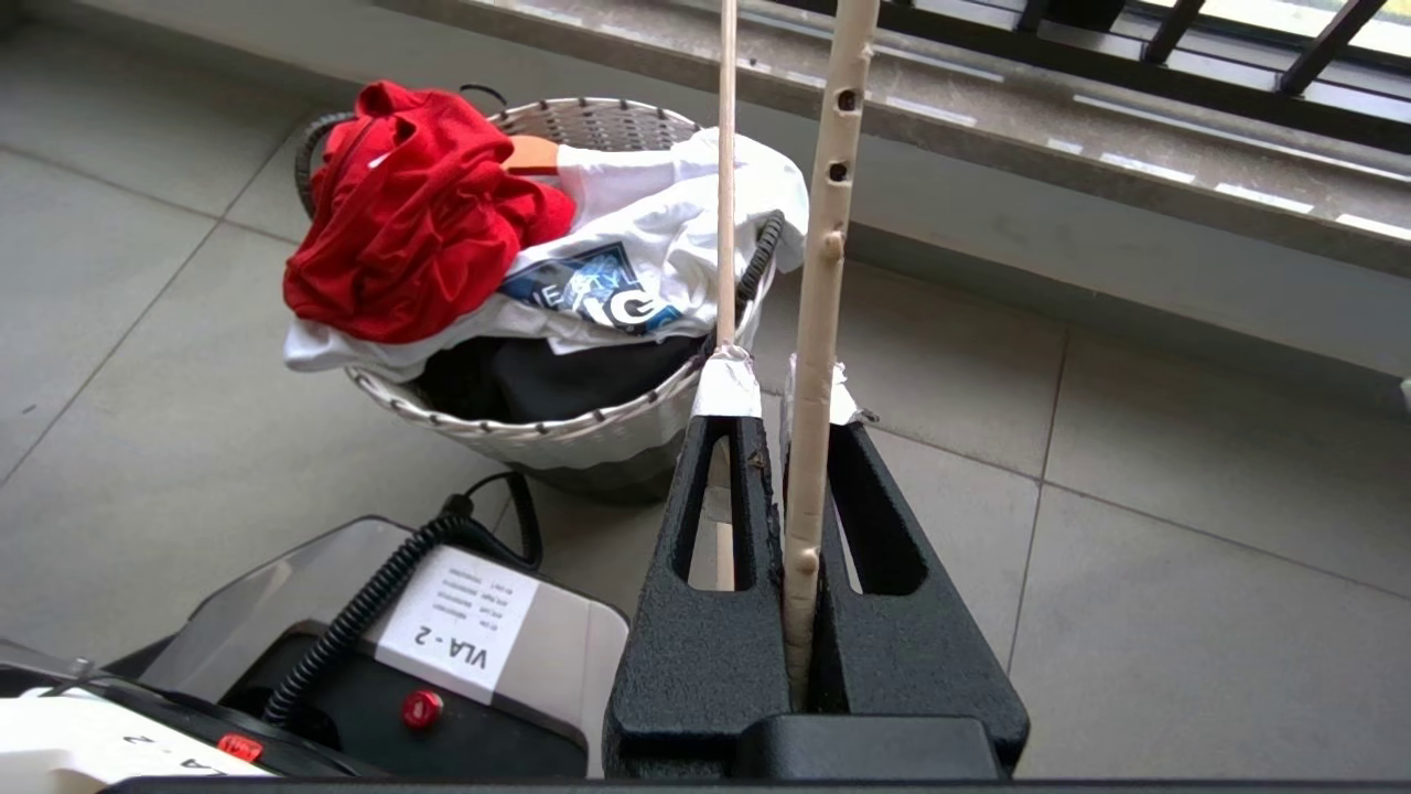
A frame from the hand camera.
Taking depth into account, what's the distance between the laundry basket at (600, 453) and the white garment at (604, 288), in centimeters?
13.7 centimeters.
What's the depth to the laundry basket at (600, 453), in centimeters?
59.7 centimeters.
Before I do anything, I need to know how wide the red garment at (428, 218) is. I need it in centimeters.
20.5 centimeters.
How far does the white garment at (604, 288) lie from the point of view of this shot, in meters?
0.589 meters.
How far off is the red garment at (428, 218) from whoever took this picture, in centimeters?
52.1 centimeters.
